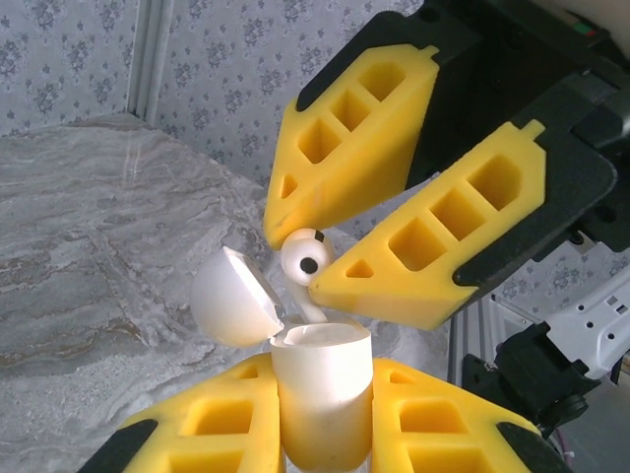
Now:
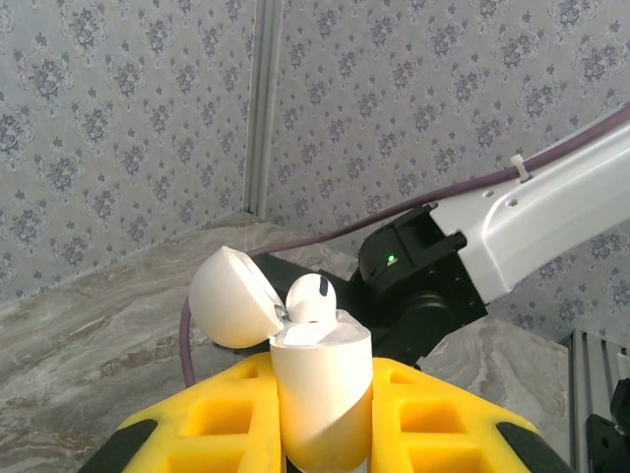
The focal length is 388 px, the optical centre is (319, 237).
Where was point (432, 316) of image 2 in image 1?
moved
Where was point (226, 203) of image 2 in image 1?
[105, 98]
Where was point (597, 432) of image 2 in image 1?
[470, 369]
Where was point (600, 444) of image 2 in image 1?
[473, 380]
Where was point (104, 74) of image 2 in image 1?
out of view
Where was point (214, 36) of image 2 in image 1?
out of view
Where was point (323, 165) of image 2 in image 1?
[232, 71]
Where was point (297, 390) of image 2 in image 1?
moved
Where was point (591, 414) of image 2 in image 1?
[467, 353]
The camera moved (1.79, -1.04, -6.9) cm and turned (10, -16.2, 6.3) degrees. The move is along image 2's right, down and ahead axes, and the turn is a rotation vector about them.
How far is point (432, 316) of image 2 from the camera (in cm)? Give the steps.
Same point in image 1: it moved, so can't triangulate
Depth by eye ≈ 22.7 cm
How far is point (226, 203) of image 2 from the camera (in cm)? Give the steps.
Same point in image 1: (105, 98)
Lens distortion: small
Without the rotation = (105, 98) rotated by (-10, 16.2, -6.3) degrees = (229, 196)
Parallax in y = 196 - 203 = -7 px, too small to triangulate
Depth by eye ≈ 90.5 cm
